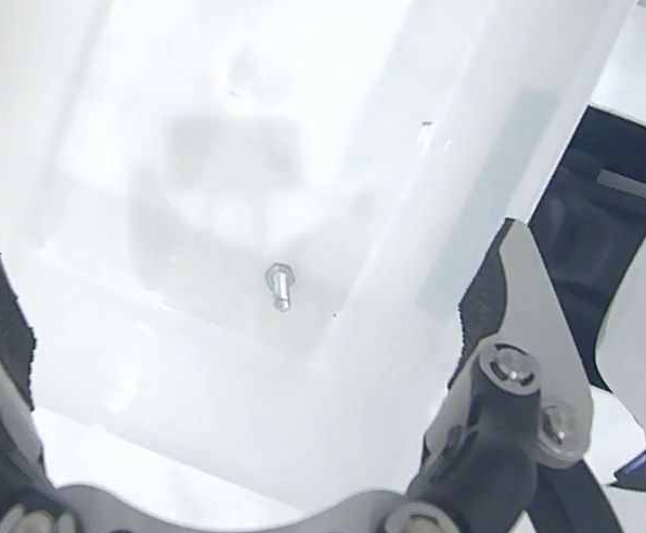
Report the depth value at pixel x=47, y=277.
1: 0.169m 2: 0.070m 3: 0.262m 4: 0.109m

3

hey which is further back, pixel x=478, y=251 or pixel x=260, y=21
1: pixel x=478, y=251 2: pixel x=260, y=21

1

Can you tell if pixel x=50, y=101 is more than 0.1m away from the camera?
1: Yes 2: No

1

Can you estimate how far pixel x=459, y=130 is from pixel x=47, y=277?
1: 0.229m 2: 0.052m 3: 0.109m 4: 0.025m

1

